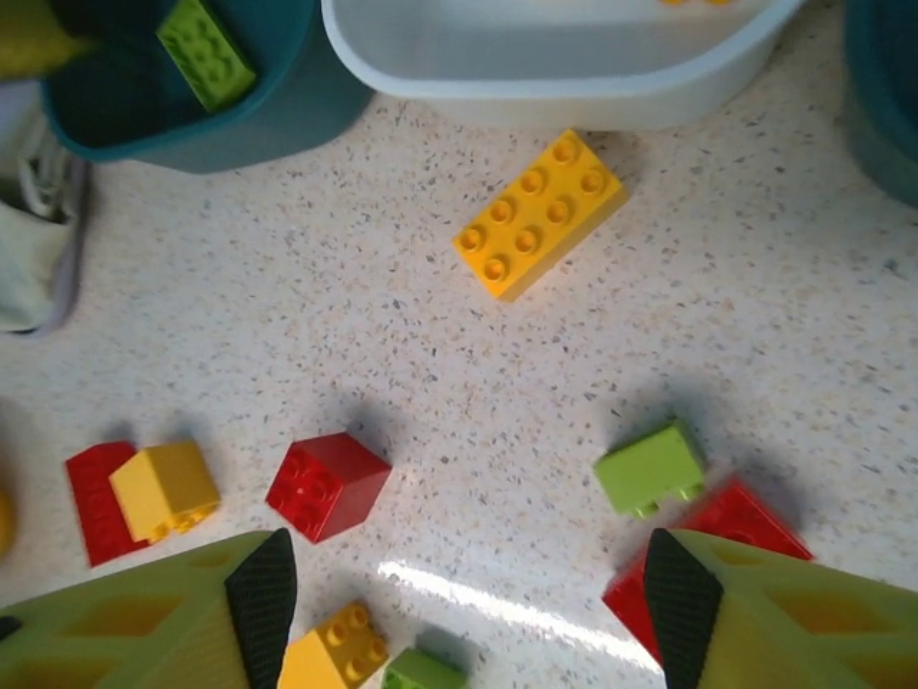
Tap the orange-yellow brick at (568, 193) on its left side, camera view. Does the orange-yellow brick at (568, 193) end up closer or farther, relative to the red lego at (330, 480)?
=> Farther
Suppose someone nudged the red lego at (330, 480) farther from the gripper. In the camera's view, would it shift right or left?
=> Left
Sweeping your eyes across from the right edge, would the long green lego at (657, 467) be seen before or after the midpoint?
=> Before
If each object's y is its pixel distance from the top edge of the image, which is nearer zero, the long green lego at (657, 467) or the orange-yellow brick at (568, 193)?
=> The orange-yellow brick
